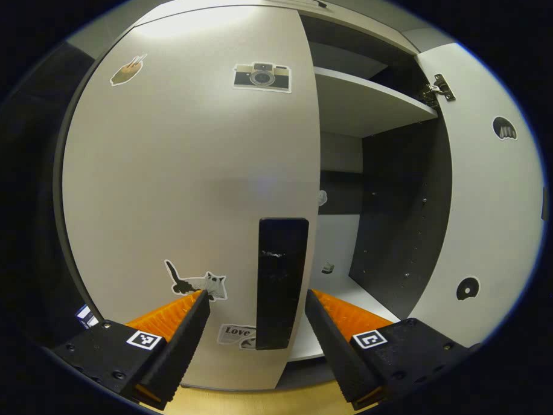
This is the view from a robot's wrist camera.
Prompt: I want to know how far the cat at (x=197, y=283) is from the camera.
Response: 0.143 m

Prompt: Tell me how far into the scene the surface at (x=389, y=116) sits, measured from the camera.
Response: 0.273 m

Prompt: Please determine whether the surface at (x=223, y=78) is closer to the camera than the pale shelf at (x=372, y=103). Yes or no?
Response: yes

Prompt: Camera-to-dark vertical handle at (x=282, y=281) range?
Response: 0.119 m

Prompt: How far away from the viewer does the surface at (x=352, y=127) sit?
Response: 0.379 m

Prompt: From this vantage point, how far off is the surface at (x=319, y=279)?
Response: 0.510 m

Prompt: depth of the surface at (x=372, y=125)
Response: 0.344 m

Prompt: Range to the surface at (x=386, y=137)?
Response: 0.358 m

